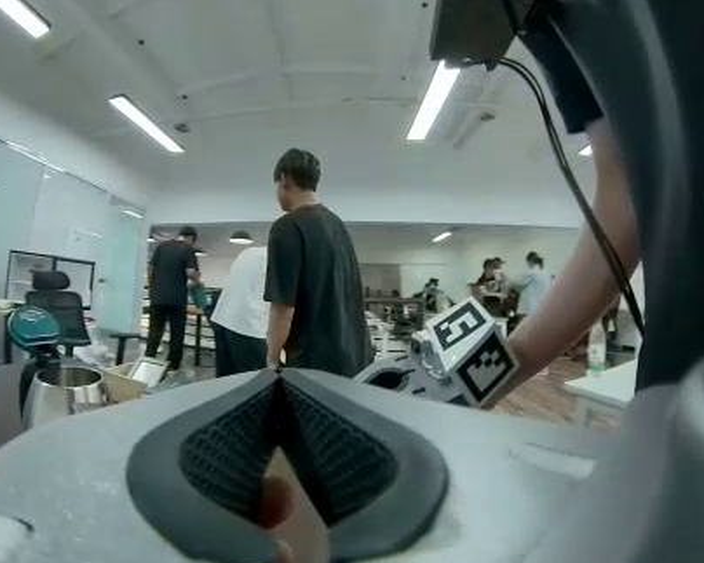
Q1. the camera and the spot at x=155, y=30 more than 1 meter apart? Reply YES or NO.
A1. YES

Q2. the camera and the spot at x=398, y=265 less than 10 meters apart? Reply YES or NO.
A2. YES

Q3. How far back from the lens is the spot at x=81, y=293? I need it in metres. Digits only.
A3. 1.54

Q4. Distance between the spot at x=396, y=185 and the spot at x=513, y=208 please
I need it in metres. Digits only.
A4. 2.04

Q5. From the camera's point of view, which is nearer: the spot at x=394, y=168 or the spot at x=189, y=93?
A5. spot at x=189, y=93

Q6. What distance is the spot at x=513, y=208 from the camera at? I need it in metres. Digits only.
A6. 4.23

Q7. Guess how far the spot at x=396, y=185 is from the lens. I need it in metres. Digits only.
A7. 4.11

